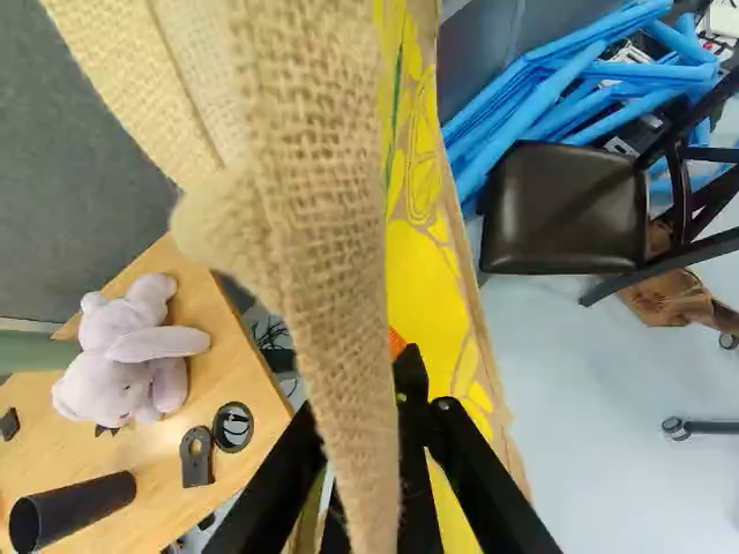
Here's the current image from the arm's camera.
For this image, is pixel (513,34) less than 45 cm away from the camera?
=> no
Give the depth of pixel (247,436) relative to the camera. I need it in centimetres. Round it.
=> Somewhere near 53 cm.
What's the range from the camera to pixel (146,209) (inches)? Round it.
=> It's roughly 26 in from the lens.
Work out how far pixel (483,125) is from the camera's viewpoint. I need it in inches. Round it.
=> 43 in or so.
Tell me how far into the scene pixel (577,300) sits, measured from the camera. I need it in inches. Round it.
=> The depth is 44 in.
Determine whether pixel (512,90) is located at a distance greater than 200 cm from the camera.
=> no
